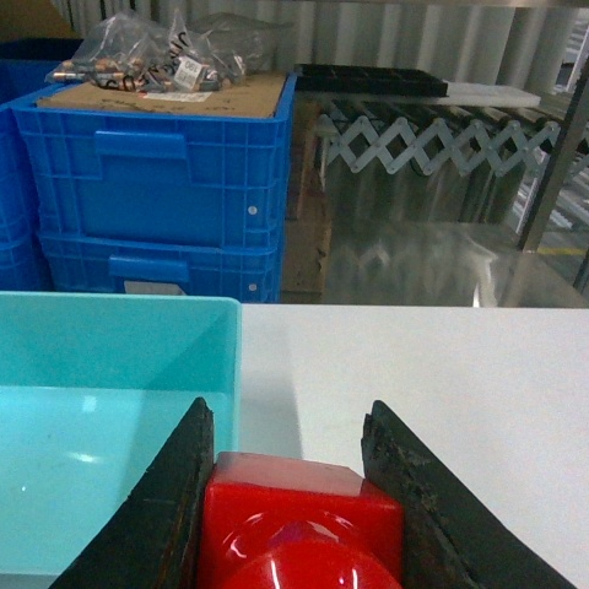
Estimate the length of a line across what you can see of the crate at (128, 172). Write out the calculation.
Physical span ≈ 30.9 cm
Edge pixels: (36, 179), (287, 161)
Apparent span = √((287 - 36)² + (179 - 161)²) = 252 px
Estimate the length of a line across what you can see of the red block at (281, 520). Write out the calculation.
Physical span ≈ 3.2 cm
Edge pixels: (203, 520), (401, 520)
Apparent span = 401 - 203 = 198 px
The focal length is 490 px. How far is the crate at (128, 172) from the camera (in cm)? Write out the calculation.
Distance from the camera = focal length × physical span / apparent span = 490 × 30.9 / 252 = 60.1 cm
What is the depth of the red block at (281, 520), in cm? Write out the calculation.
Distance from the camera = focal length × physical span / apparent span = 490 × 3.2 / 198 = 7.9 cm
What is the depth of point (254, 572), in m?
0.07
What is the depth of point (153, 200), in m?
0.60
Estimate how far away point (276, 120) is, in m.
0.54
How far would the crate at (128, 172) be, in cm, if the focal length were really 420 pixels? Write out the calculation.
Distance from the camera = focal length × physical span / apparent span = 420 × 30.9 / 252 = 51.5 cm
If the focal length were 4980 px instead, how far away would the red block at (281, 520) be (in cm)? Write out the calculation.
Distance from the camera = focal length × physical span / apparent span = 4980 × 3.2 / 198 = 80.5 cm
